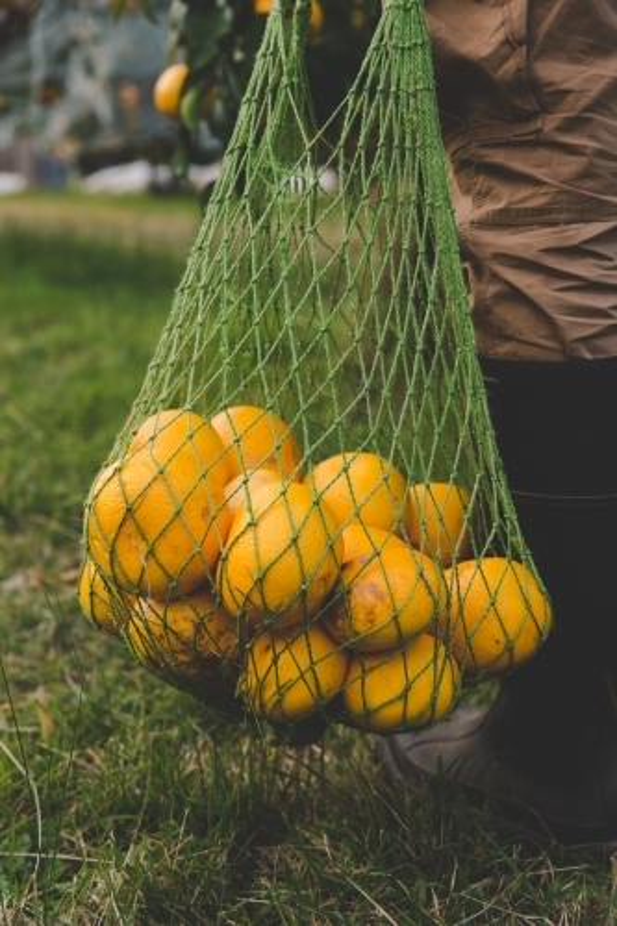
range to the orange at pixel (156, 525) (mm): 1111
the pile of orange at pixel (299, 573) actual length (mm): 315
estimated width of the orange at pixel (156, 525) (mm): 95
